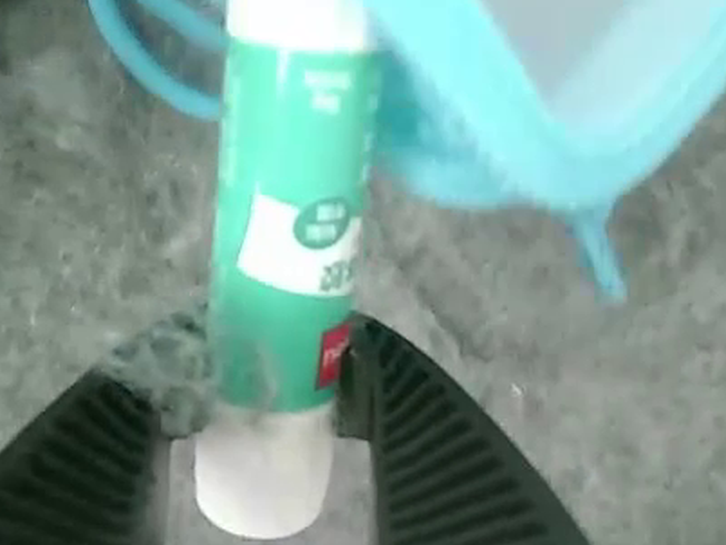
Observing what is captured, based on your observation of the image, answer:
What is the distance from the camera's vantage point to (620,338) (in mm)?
226

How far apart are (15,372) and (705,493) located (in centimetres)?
19.9

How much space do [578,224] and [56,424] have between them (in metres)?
0.148

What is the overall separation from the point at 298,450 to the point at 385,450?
0.091 feet

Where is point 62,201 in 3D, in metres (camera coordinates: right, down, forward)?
(-0.076, -0.018, 0.202)

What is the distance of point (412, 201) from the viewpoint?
206 millimetres

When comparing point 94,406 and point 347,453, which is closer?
point 94,406

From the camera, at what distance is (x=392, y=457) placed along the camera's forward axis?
0.336ft

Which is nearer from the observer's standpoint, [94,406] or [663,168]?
[94,406]

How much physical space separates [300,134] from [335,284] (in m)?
0.023

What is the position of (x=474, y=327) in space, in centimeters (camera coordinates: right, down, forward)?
(3.0, 1.5, 22.2)

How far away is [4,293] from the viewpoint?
0.213m

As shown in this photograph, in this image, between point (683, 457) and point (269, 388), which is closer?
point (269, 388)

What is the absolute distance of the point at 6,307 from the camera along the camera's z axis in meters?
0.214

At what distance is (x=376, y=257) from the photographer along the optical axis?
0.213 meters

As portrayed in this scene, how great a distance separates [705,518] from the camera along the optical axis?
0.825 ft

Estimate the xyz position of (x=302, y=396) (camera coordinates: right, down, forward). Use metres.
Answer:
(-0.009, 0.018, 0.124)

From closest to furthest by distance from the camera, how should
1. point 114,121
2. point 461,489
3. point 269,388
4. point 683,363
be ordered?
point 461,489
point 269,388
point 114,121
point 683,363

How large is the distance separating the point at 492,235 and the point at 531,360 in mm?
39

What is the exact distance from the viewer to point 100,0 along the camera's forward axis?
0.585 feet

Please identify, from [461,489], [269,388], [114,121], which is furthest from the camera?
[114,121]

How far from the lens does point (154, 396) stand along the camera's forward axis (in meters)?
0.112

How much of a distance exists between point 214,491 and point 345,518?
0.123m
